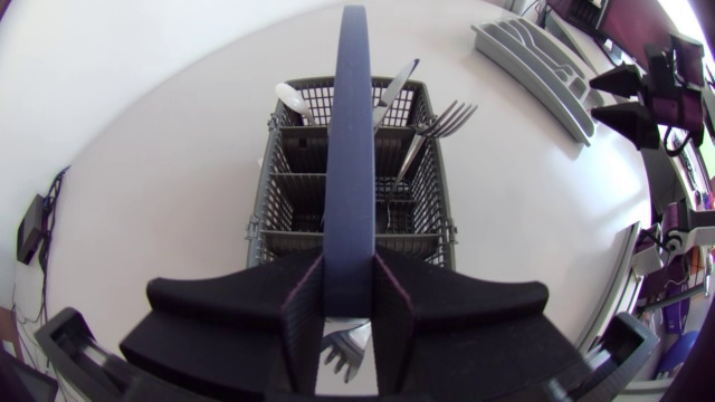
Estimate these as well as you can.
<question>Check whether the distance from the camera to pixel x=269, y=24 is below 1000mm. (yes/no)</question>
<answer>Yes</answer>
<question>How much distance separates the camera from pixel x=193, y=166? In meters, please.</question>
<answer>Around 0.344m</answer>
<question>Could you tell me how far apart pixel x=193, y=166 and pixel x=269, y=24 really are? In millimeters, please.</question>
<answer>Around 422mm</answer>
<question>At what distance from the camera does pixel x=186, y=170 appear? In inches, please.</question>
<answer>Around 13.5in</answer>
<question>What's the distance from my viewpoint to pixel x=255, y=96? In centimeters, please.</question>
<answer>Around 40.4cm</answer>
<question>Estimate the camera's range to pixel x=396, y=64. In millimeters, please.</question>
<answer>Around 434mm</answer>
